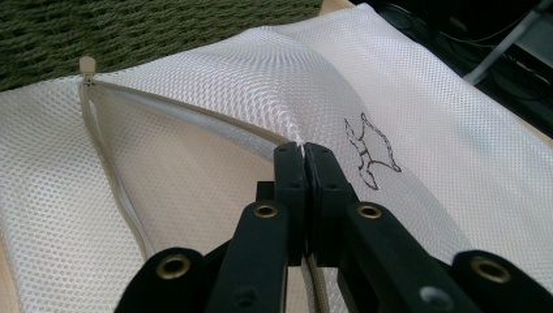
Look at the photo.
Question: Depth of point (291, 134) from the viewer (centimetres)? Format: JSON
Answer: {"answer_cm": 13.2}

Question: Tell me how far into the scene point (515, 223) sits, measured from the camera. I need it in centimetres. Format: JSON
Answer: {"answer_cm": 27.3}

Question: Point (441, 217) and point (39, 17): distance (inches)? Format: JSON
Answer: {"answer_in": 14.1}

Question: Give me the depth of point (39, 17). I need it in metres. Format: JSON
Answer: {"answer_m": 0.199}

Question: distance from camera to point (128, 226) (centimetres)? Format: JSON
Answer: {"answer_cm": 21.4}

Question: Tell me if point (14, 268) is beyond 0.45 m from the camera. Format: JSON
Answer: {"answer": false}

